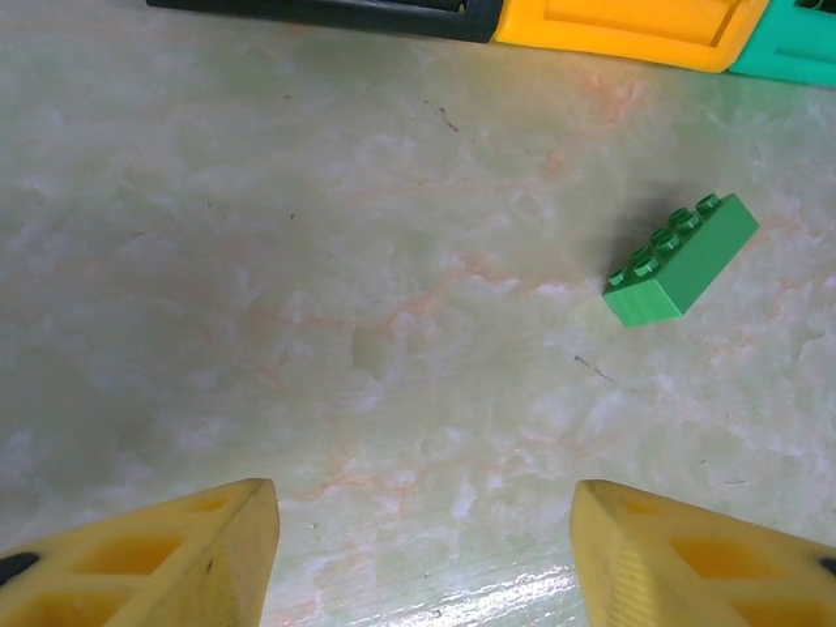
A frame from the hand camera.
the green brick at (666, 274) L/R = Right
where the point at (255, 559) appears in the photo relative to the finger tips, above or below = Below
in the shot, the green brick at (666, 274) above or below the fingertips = Above
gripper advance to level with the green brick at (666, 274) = 0.114 m
